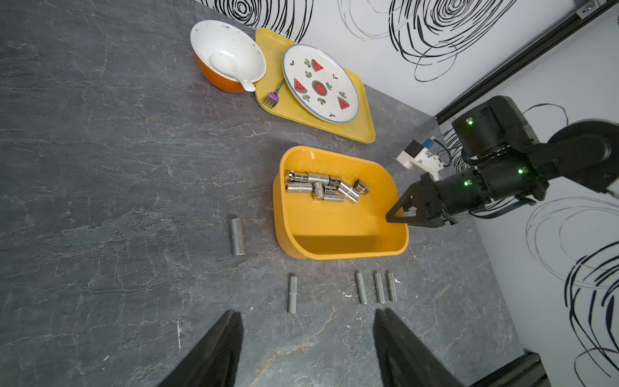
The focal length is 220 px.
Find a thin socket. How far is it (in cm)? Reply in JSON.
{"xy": [237, 222], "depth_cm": 29.9}
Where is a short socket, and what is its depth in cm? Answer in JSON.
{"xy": [359, 186], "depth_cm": 43.7}
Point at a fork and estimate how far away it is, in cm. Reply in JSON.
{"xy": [271, 98], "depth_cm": 42.4}
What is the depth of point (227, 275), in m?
0.28
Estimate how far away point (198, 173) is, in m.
0.31
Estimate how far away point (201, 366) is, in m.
0.06
